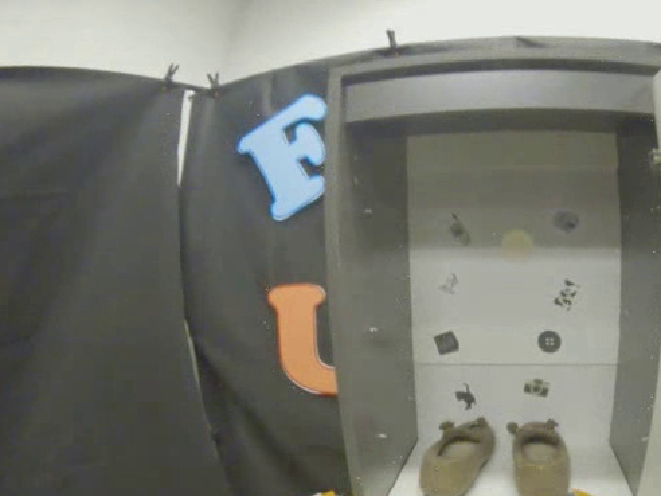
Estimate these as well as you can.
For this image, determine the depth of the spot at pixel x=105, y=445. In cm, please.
Somewhere near 85.3 cm.
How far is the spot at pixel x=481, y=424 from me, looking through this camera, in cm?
Somewhere near 57.9 cm.
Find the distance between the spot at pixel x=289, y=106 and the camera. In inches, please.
Roughly 43.9 in.
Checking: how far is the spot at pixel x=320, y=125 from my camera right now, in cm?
About 106.7 cm.
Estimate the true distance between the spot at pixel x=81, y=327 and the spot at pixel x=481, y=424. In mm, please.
Estimated: 907 mm.
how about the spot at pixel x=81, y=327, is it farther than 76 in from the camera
nope
